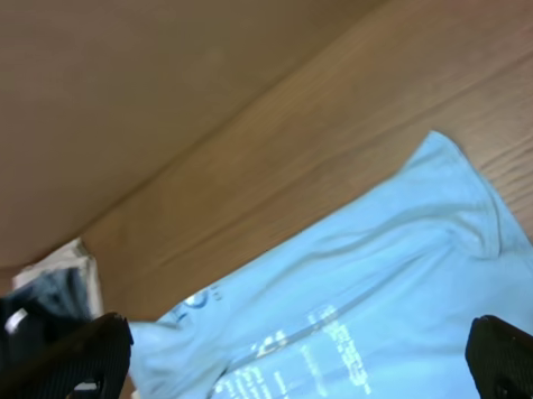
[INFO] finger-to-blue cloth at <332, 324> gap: 42.4 centimetres
